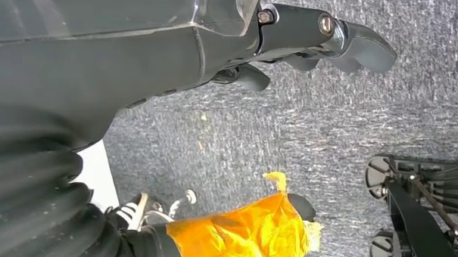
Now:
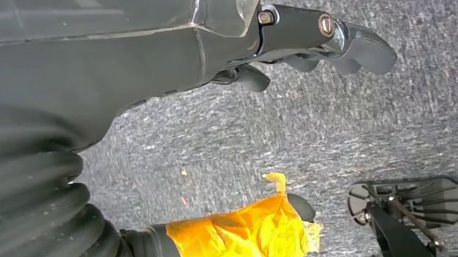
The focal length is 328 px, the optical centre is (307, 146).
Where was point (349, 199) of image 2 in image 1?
[367, 170]
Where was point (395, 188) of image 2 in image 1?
[418, 167]
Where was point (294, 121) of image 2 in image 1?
[323, 81]
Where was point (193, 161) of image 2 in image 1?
[214, 107]
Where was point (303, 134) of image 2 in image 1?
[331, 96]
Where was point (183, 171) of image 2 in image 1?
[203, 116]
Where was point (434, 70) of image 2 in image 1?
out of view
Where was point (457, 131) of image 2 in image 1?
out of view
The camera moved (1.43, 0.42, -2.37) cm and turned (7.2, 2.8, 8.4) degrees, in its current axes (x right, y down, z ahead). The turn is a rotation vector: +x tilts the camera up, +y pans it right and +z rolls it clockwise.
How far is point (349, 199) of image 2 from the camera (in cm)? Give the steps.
In image 1: (367, 170)
Lens distortion: small
With the camera's turn undone = (367, 170) rotated by (-7.2, -2.8, -8.4) degrees = (357, 204)
Disparity in x = 357 - 349 = 8 px, too small to triangulate
Depth by eye: about 67.6 cm
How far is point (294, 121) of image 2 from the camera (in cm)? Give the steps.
In image 1: (323, 81)
Lens distortion: small
With the camera's turn undone = (323, 81) rotated by (-7.2, -2.8, -8.4) degrees = (300, 122)
Disparity in x = 300 - 294 = 6 px, too small to triangulate
Depth by eye: about 70.2 cm
